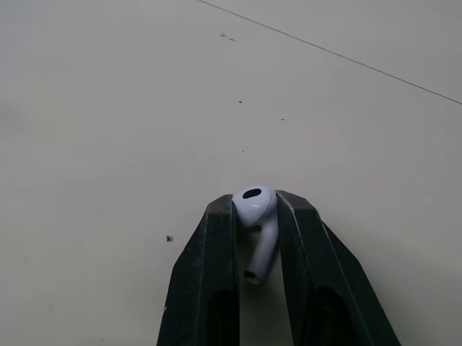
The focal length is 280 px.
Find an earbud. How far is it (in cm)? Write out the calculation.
Position in the image: (255, 203)
Edge pixels: (252, 186), (267, 273)
Apparent size = sqrt((267 - 252)^2 + (273 - 186)^2) = 88 px
True size ≈ 2.8 cm
Distance from the camera = focal length * true size / apparent size = 280 * 2.8 / 88 = 8.9 cm
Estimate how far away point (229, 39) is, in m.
0.186
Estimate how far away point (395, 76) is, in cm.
17.1
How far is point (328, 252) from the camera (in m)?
0.065
